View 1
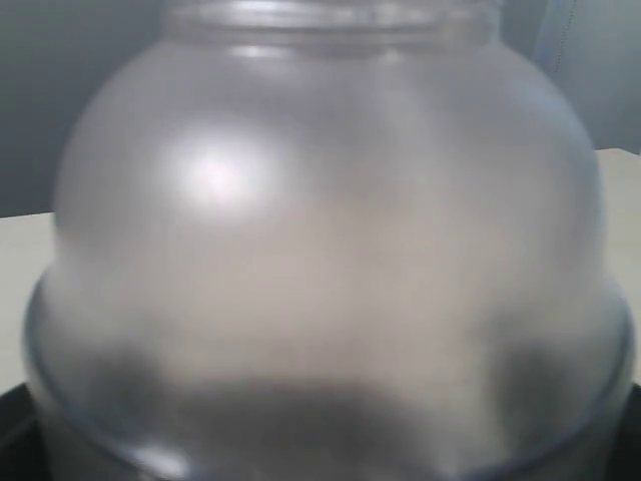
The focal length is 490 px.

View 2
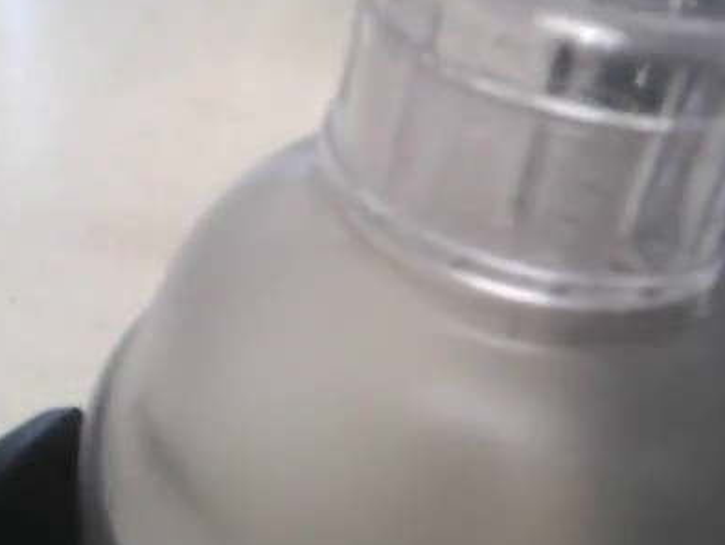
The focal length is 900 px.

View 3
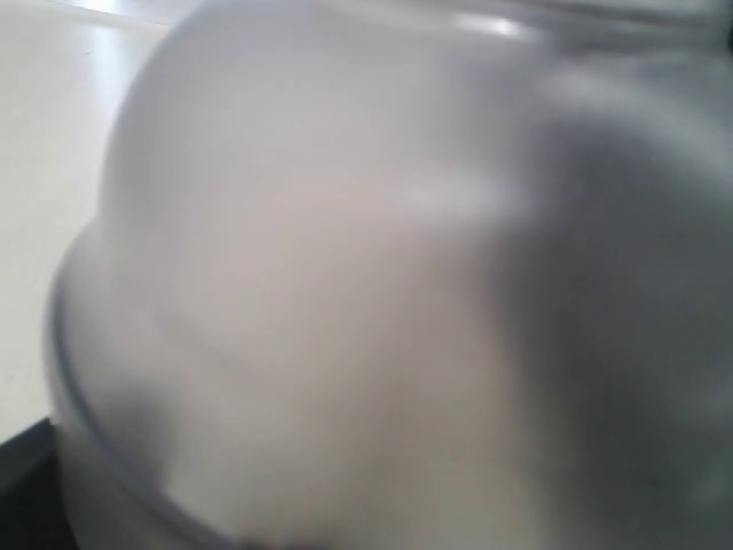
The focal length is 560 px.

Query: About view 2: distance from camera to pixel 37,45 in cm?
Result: It's 53.5 cm away.
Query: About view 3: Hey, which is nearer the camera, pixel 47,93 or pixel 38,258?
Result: Pixel 38,258 is nearer the lens.
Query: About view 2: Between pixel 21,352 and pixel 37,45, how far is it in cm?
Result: It comes to 26.1 cm.
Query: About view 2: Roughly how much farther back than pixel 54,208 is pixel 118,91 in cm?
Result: The gap is 9.6 cm.
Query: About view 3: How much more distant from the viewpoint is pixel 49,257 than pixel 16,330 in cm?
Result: Roughly 4.8 cm farther from the camera.
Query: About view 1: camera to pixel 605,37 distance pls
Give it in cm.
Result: About 94.6 cm.
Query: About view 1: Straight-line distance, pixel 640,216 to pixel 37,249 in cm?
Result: Looks like 59.5 cm.
